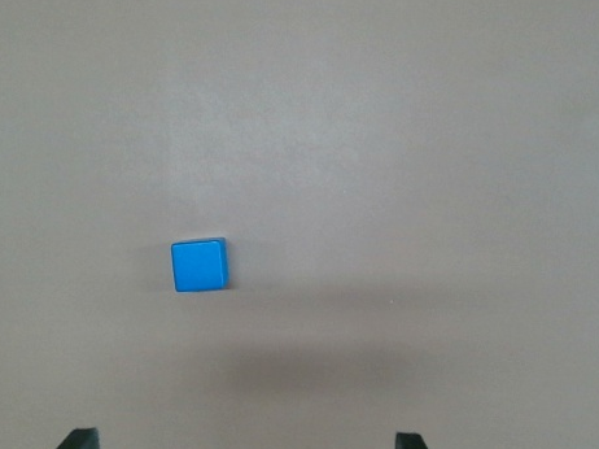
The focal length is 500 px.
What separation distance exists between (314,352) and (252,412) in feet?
0.33

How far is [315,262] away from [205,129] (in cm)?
18.7

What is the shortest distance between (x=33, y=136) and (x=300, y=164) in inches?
11.41

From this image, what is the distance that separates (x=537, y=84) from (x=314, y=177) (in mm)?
257

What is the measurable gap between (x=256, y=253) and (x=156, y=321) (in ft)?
0.45

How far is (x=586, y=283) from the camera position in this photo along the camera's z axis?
56.3 centimetres

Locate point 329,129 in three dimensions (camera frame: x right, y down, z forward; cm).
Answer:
(3.2, -10.1, 54.7)

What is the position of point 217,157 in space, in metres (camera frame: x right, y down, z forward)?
(-0.089, -0.071, 0.545)

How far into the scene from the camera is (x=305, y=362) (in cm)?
55.7

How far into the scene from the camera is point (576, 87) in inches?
21.77

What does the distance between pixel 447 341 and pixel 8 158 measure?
0.53 metres

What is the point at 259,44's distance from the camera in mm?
541

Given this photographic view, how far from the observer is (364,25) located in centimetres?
54.3

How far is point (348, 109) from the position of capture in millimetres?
547

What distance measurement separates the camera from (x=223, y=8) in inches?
21.17

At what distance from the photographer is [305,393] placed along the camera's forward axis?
55.9 cm

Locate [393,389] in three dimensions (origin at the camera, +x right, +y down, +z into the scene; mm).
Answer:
(107, 188, 562)

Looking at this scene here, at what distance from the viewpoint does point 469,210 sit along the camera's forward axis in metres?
0.56
